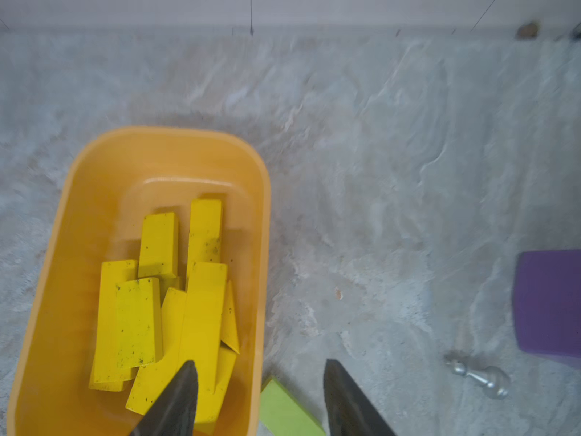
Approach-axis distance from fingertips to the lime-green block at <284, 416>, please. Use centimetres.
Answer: The lime-green block at <284, 416> is 5.6 centimetres ahead.
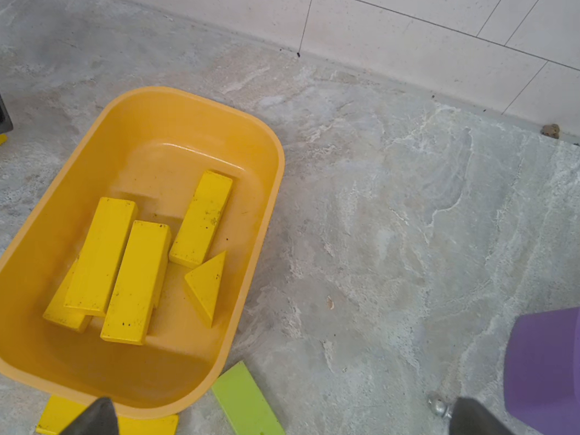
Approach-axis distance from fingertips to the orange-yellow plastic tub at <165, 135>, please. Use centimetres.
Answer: The orange-yellow plastic tub at <165, 135> is 30.9 centimetres ahead.
